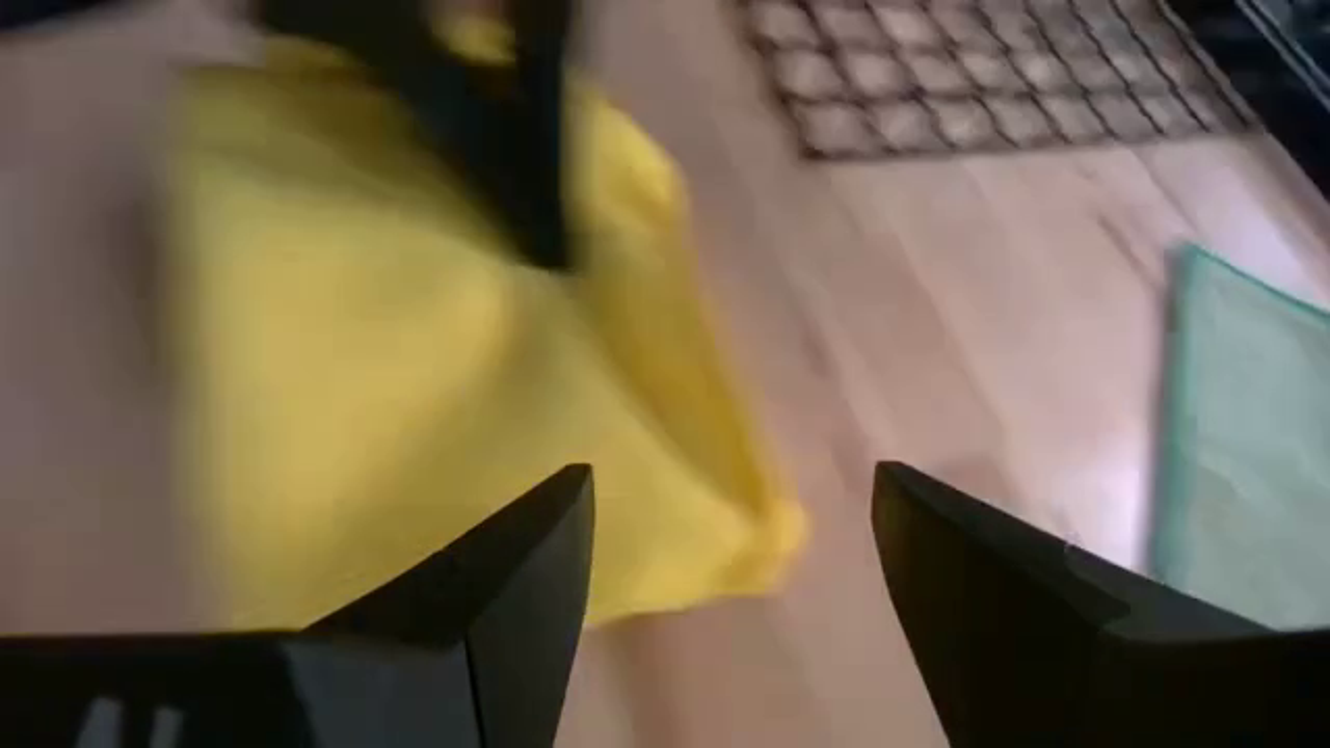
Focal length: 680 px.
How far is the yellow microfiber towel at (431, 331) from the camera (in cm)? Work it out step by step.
Real span ≈ 12.4 cm
Edge pixels: (175, 340), (705, 322)
Span in the image = sqrt((705 - 175)^2 + (340 - 322)^2) = 530 px
Distance = focal length * real span / span in the image = 680 * 12.4 / 530 = 15.9 cm
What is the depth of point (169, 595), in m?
0.129
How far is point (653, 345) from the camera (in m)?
0.174
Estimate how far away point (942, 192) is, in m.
0.237
